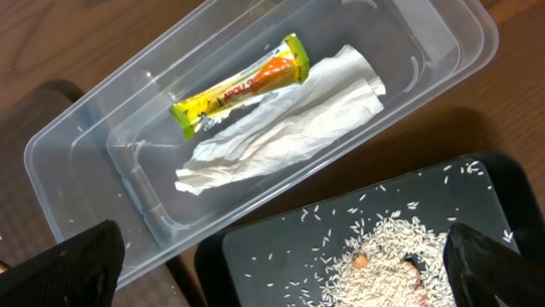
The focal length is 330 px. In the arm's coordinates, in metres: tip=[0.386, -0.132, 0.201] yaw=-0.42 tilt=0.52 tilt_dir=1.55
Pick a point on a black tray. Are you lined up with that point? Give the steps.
Black tray: pixel (487, 198)
Where the gripper would land: (331, 179)
Offset right in the image ≈ 0.128 m
Offset up in the image ≈ -0.013 m
Image right, in the arm's axes = (cos(yaw), sin(yaw)) = (cos(-0.42), sin(-0.42)) = (0.913, -0.408)
Image up, in the arm's axes = (-sin(yaw), cos(yaw)) = (0.408, 0.913)
Move = offset right × image right + offset up × image up = 0.128 × (0.913, -0.408) + (-0.013) × (0.408, 0.913) = (0.112, -0.064) m
New position = tip + move = (0.386, -0.132) + (0.112, -0.064) = (0.498, -0.196) m
Length of the move = √(0.112² + (-0.064)²) = 0.129 m
Lined up (within 0.02 m)? 0.129 ≥ 0.02, so no
